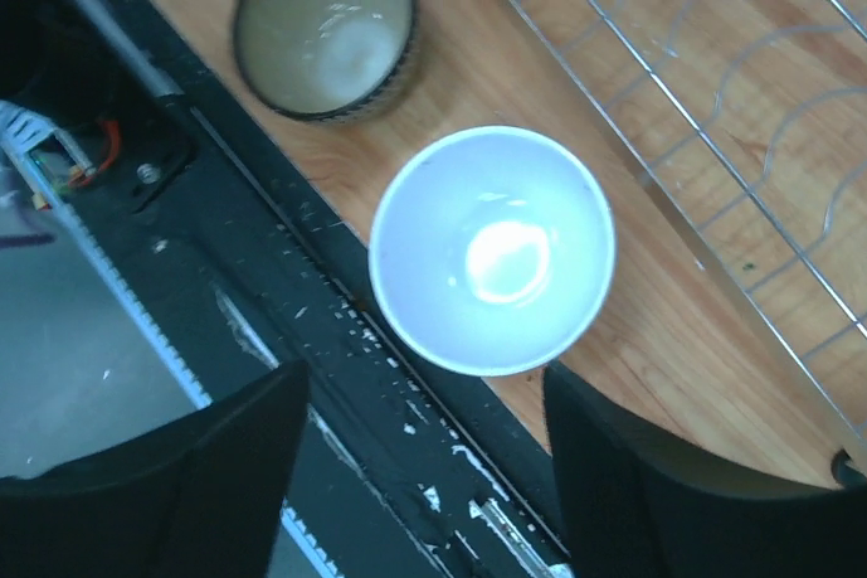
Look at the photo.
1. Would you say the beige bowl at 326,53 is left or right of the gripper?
left
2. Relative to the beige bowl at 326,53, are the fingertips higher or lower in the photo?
lower
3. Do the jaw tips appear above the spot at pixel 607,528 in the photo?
yes
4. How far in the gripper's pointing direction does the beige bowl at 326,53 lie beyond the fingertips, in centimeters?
26.7
